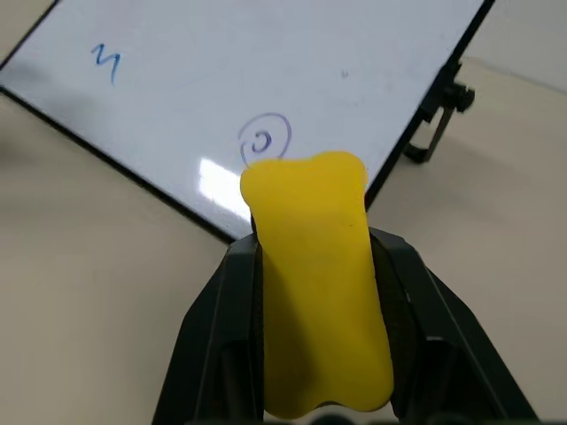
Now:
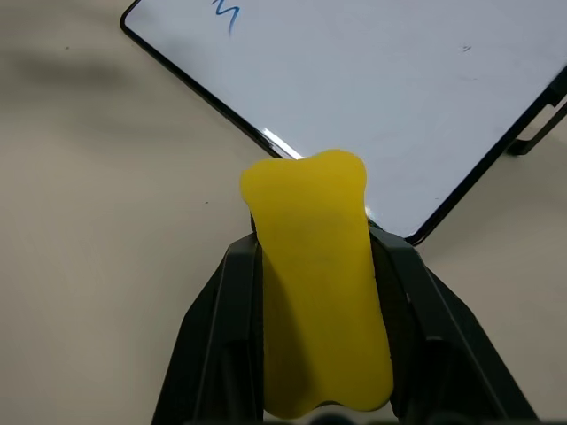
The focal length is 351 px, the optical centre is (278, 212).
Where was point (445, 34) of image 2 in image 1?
[322, 64]
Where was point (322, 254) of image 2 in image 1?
moved
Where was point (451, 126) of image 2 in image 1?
hidden
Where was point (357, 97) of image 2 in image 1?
[247, 136]
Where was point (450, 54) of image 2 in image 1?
[330, 82]
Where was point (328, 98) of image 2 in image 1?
[219, 140]
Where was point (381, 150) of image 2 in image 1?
hidden
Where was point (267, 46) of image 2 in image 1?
[154, 92]
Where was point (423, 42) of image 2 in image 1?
[303, 73]
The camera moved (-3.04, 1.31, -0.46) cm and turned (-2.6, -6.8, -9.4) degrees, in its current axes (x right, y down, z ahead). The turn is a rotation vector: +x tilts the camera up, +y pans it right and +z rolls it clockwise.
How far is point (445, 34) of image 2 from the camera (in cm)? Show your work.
In image 1: (322, 64)
Lens distortion: small
Without the rotation = (322, 64) rotated by (2.6, 6.8, 9.4) degrees = (393, 54)
Shift in x = 393 - 445 = -52 px
Pixels from centre = 393 - 278 = 115 px
Depth = (focal length * move right - pixels from centre * move ahead) / shift = (351 * (-3.04) - 115 * (-0.46)) / (-52) = (-1067.04 - (-52.9)) / (-52) = -1014.14 / (-52) = 19.5 cm
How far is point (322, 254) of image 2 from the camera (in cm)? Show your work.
In image 1: it moved, so can't triangulate
Estimated depth: about 8.5 cm
